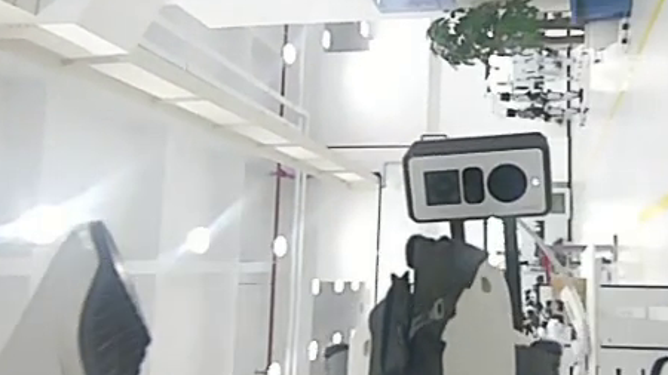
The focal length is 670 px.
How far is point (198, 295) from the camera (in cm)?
682.7
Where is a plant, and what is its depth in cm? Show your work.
Location: (465, 36)
Edge pixels: (430, 46), (541, 16)
Span in pixels = √((541 - 430)² + (46 - 16)²) = 115 px
Physical span ≈ 105.9 cm
Depth = focal length · physical span / span in pixels = 670 · 105.9 / 115 = 617.0 cm
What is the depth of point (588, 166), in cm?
702.0
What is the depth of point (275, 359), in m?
7.680
